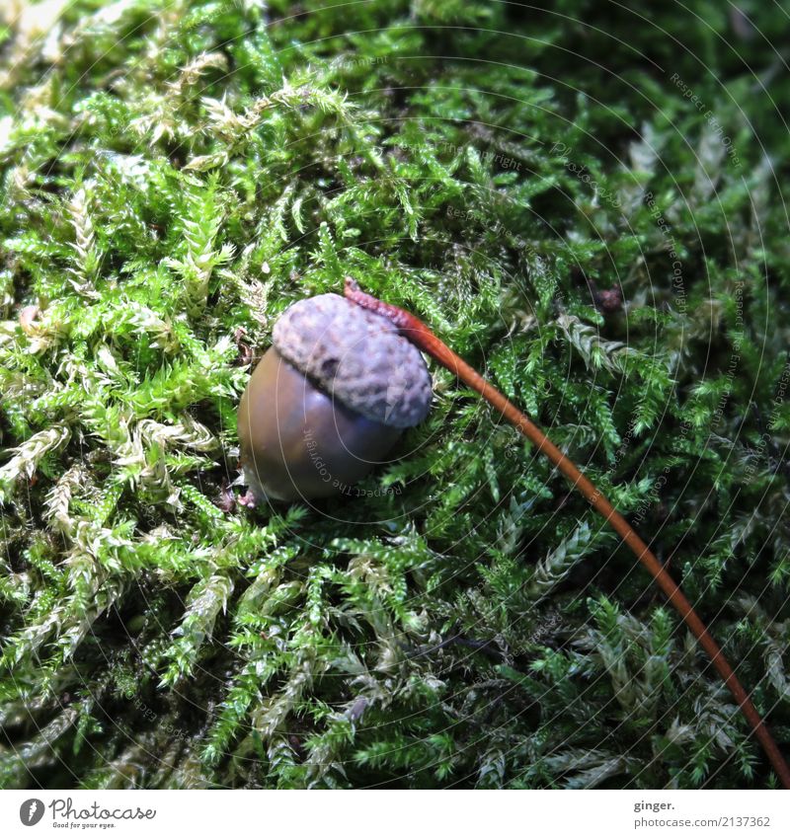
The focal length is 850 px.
**Question:** open gripper how much for the acorn at (327, 401)?
**Answer:** It measures about 0.015 metres.

**Question:** How long is the acorn cap at (355, 359) please?
**Answer:** Approximately 0.016 metres.

**Question:** Give an estimate of the overall length of the acorn at (327, 401).
**Answer:** 0.022 metres or so.

